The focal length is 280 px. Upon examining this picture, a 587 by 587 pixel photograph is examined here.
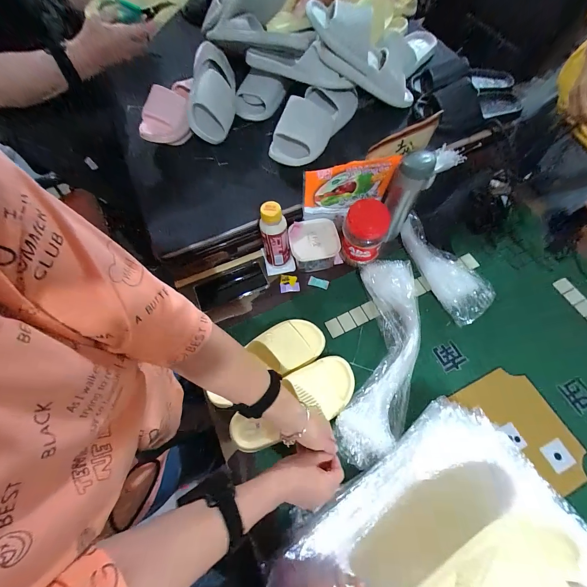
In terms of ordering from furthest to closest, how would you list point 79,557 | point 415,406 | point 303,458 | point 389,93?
point 389,93 > point 415,406 > point 303,458 > point 79,557

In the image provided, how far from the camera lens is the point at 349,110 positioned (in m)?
0.715

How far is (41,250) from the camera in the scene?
0.177m

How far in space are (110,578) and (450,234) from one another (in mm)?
800

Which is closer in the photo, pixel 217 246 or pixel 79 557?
pixel 79 557

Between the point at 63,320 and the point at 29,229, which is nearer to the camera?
the point at 29,229

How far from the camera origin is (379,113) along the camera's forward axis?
72.2 cm

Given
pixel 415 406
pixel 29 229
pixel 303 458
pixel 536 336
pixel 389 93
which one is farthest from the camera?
pixel 389 93

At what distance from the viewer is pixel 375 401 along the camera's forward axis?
1.656 feet

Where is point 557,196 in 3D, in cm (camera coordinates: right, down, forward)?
(67.5, -24.7, 71.4)

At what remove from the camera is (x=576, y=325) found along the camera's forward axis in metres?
0.606

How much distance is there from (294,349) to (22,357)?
0.427 metres

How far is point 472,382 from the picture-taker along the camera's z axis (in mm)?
557

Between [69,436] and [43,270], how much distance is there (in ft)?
0.432

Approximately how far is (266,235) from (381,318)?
30.1 centimetres

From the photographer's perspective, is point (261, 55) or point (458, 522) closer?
point (458, 522)

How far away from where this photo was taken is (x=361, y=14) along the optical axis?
591 millimetres

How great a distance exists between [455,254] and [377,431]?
17.64 inches

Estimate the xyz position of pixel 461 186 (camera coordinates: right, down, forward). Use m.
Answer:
(0.403, -0.257, 0.671)

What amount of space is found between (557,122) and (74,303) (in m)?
1.040

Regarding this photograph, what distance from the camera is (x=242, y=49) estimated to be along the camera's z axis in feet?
2.213

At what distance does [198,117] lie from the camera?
63.1cm

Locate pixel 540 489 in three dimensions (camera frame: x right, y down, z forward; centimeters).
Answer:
(37.0, 29.4, 41.9)
